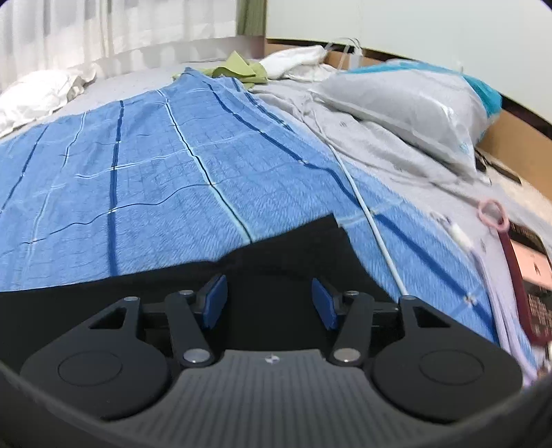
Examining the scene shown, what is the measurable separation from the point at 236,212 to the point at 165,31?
1.496 m

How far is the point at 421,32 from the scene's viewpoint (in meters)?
0.429

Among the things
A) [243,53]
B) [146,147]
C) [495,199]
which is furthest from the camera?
[243,53]

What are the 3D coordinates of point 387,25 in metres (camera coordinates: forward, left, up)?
(0.508, -0.309, 0.523)

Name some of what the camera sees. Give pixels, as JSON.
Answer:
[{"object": "thin white cord", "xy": [373, 224]}]

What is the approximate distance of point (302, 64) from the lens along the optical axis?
2.354 ft

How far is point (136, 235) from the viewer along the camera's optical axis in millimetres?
182

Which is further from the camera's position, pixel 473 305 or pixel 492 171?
pixel 492 171

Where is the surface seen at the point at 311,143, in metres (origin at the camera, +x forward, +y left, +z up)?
(0.297, -0.044, 0.087)

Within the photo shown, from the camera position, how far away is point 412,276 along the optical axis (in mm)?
149

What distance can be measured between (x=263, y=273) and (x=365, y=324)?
0.265 ft

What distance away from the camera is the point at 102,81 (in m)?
1.055

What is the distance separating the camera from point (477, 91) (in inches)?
11.29

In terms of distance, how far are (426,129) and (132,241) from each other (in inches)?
14.43

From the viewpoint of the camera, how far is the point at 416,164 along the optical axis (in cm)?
26.8

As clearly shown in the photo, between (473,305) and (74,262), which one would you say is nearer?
(473,305)

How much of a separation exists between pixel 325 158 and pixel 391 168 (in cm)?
7.8

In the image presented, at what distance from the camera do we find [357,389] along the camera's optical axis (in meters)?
0.043
